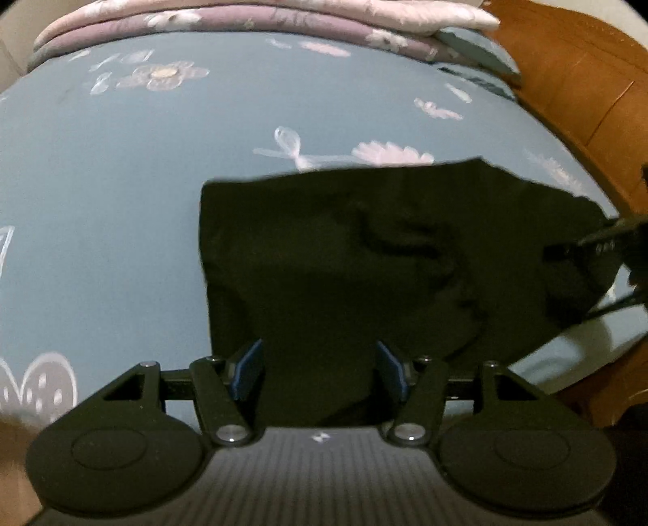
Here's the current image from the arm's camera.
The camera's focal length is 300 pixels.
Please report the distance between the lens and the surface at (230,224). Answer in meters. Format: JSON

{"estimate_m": 0.218}

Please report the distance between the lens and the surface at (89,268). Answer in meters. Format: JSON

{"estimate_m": 0.182}

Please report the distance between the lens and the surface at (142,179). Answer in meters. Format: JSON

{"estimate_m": 0.244}

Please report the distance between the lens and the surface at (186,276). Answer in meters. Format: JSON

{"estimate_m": 0.199}

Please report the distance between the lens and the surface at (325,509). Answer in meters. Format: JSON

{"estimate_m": 0.041}

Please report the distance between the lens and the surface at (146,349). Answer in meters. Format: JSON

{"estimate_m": 0.163}

